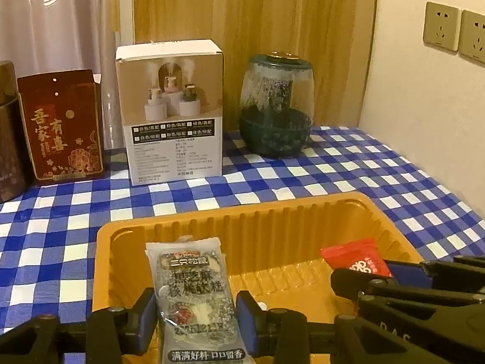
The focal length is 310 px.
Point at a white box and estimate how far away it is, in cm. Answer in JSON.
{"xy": [170, 84], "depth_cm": 36.4}
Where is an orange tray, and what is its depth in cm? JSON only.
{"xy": [270, 243], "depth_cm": 30.1}
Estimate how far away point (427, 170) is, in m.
0.495
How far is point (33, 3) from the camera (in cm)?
92.8
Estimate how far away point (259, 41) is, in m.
0.493
